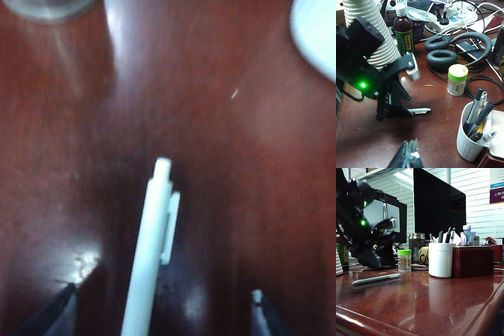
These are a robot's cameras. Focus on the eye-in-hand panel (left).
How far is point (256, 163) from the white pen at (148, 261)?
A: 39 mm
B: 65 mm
B
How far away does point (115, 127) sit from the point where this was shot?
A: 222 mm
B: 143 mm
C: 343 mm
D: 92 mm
B
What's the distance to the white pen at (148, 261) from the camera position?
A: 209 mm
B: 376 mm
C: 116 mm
C
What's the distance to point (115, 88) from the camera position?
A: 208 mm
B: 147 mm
B
